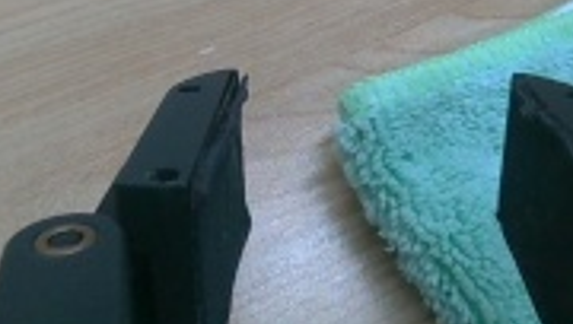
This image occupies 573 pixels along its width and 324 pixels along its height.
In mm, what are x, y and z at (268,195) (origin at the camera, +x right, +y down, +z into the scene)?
(-3, 7, 146)

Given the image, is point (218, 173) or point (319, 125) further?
point (319, 125)

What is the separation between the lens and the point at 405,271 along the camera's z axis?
132mm

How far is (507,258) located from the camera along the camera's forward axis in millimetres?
125

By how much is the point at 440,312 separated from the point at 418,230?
1.6 cm

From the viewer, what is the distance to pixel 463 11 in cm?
17.4

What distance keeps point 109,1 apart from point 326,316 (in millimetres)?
89

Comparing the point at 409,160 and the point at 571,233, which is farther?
the point at 409,160

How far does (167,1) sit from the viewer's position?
16.6cm

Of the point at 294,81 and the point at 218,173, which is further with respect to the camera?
the point at 294,81

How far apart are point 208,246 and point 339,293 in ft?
0.198

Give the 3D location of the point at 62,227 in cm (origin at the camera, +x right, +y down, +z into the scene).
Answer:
(-2.4, 0.7, 7.7)

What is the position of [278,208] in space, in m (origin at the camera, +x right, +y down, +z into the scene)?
(-0.001, 0.010, 0.145)

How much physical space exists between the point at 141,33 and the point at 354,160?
2.40 inches

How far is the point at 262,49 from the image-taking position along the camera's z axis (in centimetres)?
16.2

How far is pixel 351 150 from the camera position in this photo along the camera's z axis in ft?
0.446

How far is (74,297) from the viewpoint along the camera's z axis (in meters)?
0.067

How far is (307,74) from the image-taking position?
16.1 cm

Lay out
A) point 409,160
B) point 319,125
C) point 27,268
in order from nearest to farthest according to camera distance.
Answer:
1. point 27,268
2. point 409,160
3. point 319,125

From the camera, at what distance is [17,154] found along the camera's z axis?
0.476 ft

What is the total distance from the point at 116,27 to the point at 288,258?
68 millimetres

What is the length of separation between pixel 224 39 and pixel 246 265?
5.5cm

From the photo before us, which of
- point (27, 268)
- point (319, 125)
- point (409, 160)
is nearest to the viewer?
point (27, 268)
